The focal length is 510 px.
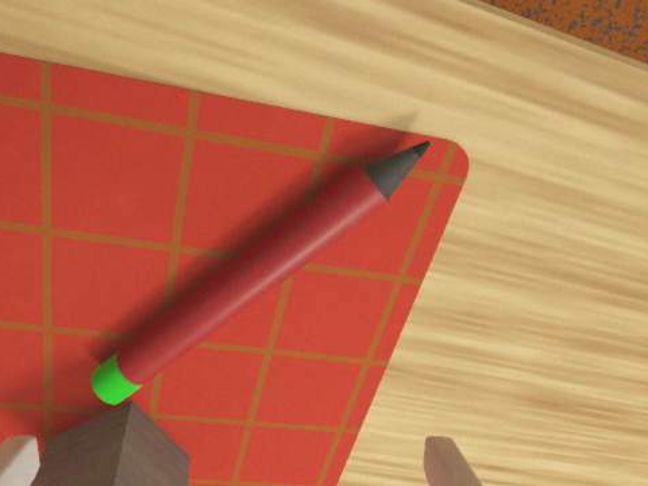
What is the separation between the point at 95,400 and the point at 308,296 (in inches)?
3.75

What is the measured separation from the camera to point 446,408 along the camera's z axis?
0.23 metres

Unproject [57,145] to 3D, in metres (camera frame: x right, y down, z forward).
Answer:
(-0.078, -0.029, 0.144)

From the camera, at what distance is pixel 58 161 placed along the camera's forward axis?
0.480 feet

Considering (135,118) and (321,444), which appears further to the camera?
(321,444)

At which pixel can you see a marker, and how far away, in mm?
(255, 273), 160 mm

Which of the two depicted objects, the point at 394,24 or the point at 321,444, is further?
the point at 321,444

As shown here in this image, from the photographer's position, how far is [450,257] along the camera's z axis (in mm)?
188

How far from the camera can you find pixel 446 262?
7.45 inches

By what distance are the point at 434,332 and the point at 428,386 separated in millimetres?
30

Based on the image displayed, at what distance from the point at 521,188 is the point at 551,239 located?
26 millimetres

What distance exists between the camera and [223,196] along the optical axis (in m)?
0.16

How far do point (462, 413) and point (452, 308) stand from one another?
0.203 ft

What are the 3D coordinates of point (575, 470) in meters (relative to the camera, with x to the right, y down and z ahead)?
(0.126, 0.115, 0.269)

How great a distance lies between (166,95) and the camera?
0.467 ft

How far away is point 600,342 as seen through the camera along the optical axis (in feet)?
0.73

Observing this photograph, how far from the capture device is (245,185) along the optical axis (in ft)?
0.53
